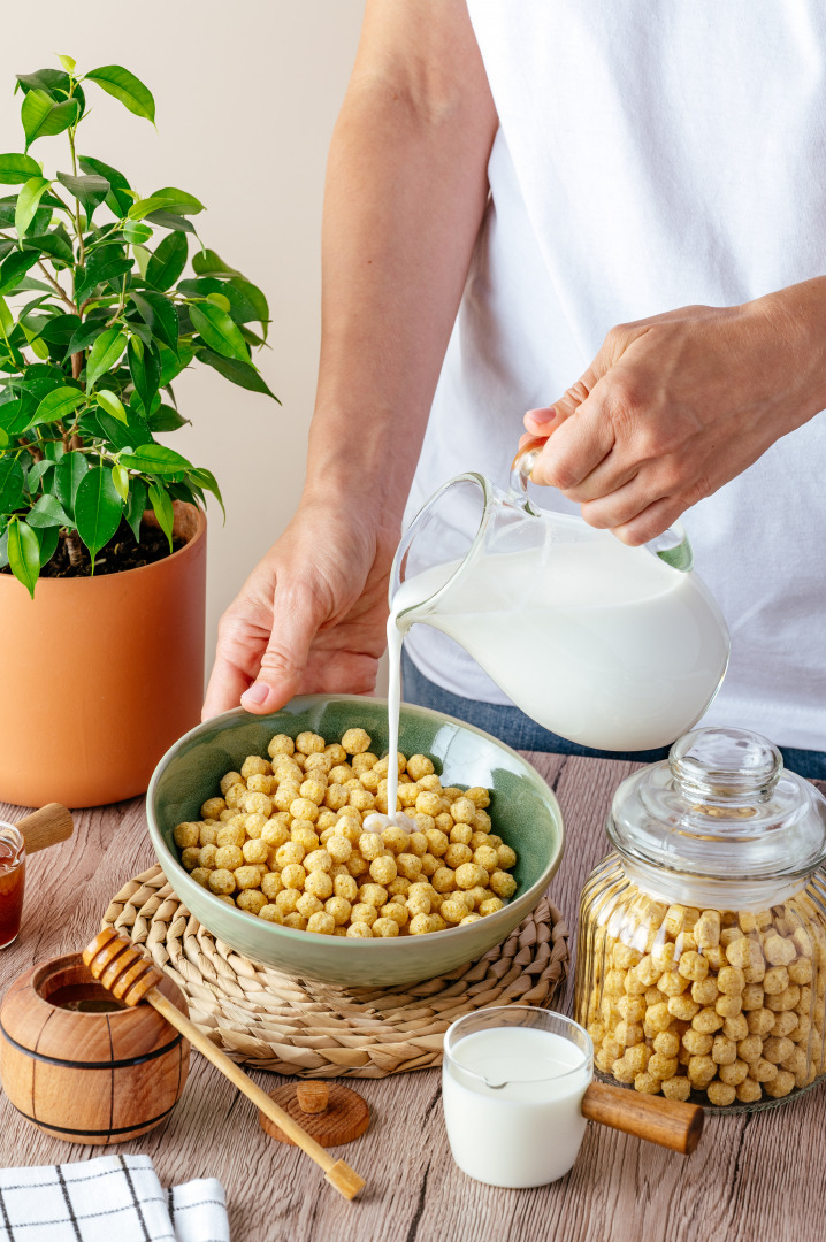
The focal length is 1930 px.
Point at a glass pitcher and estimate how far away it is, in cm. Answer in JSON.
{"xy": [564, 611], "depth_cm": 89.4}
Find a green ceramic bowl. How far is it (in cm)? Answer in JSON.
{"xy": [419, 735], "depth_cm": 106.6}
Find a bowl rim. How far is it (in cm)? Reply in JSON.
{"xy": [343, 941], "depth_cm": 86.1}
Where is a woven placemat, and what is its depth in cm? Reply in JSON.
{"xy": [329, 1011], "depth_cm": 92.5}
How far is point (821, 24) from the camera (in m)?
1.034
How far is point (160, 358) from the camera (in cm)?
105.1
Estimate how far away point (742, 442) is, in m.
0.923
